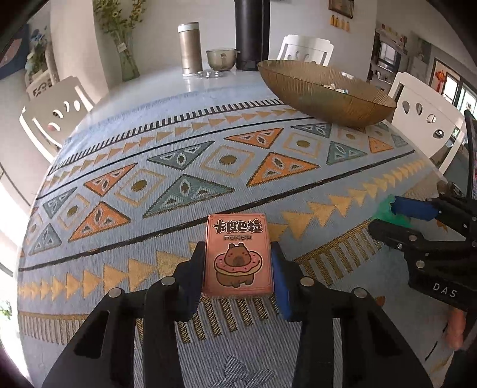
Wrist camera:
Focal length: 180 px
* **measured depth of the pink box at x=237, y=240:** 11.1 cm
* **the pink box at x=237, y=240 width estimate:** 3.8 cm
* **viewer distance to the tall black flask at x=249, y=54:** 45.7 cm
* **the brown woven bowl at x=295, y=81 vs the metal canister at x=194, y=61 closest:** the brown woven bowl
